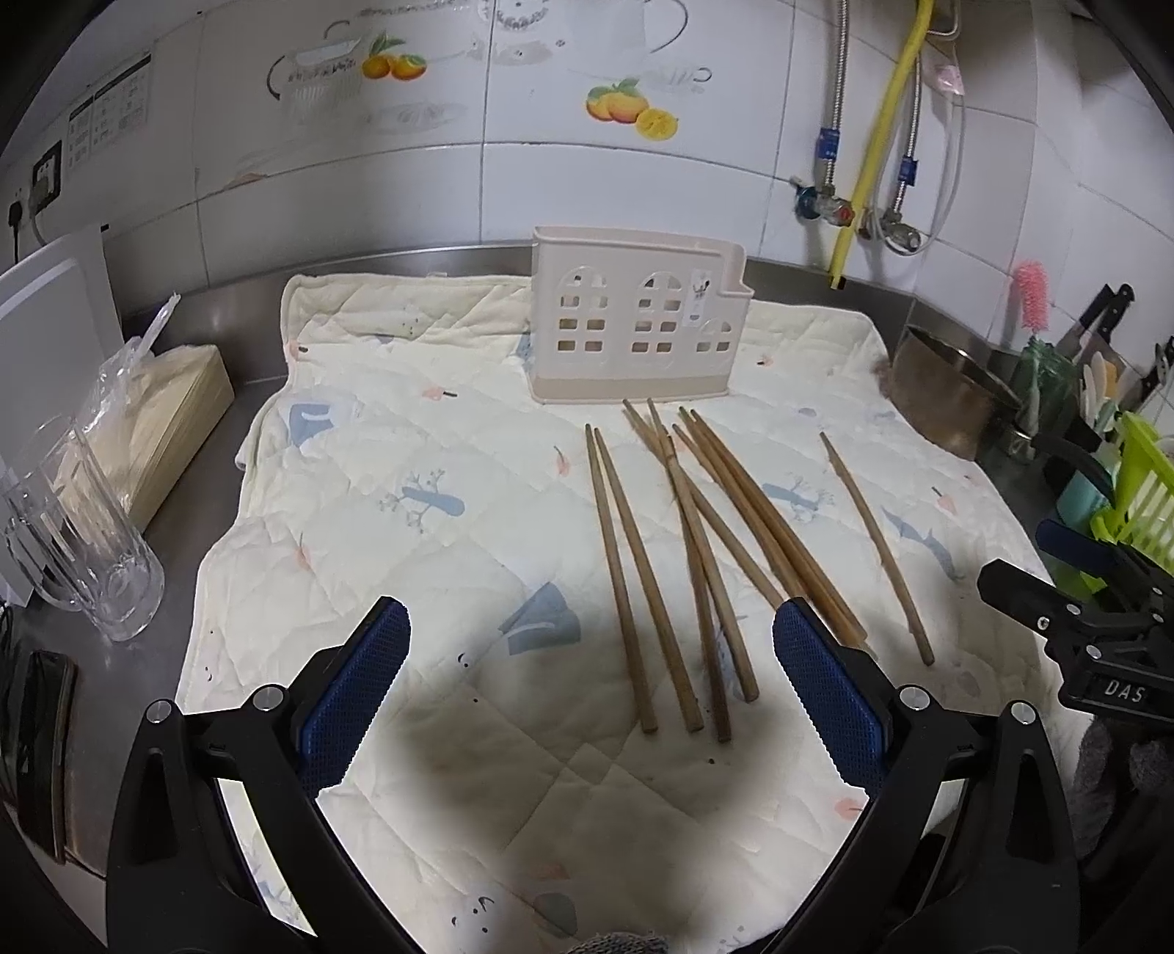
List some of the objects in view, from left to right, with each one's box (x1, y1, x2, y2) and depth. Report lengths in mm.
1. white quilted mat: [178, 276, 1086, 954]; 152 mm
2. beige plastic basket: [529, 227, 753, 402]; 340 mm
3. wooden chopstick: [586, 424, 658, 733]; 203 mm
4. wooden chopstick: [594, 429, 704, 732]; 190 mm
5. wooden chopstick: [625, 404, 784, 609]; 248 mm
6. wooden chopstick: [648, 399, 759, 702]; 206 mm
7. wooden chopstick: [678, 501, 732, 743]; 193 mm
8. wooden chopstick: [681, 408, 808, 597]; 256 mm
9. wooden chopstick: [686, 412, 866, 648]; 218 mm
10. wooden chopstick: [820, 432, 935, 666]; 219 mm
11. metal pot: [890, 326, 1021, 460]; 362 mm

